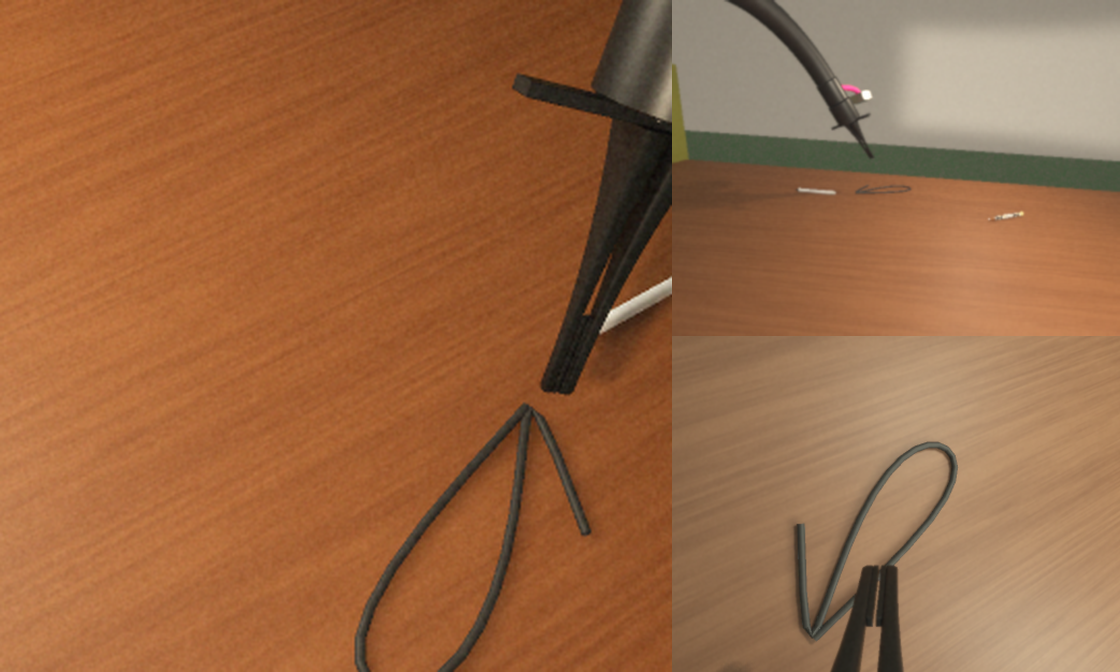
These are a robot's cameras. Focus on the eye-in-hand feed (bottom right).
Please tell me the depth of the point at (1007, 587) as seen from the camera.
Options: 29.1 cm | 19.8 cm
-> 29.1 cm
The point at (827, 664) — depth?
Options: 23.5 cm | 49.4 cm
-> 23.5 cm
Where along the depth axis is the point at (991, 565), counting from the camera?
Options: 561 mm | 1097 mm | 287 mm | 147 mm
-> 287 mm
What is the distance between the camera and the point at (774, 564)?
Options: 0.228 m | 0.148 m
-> 0.228 m
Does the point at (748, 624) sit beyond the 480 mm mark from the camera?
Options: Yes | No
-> No
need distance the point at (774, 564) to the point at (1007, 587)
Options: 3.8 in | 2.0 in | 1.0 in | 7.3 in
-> 7.3 in
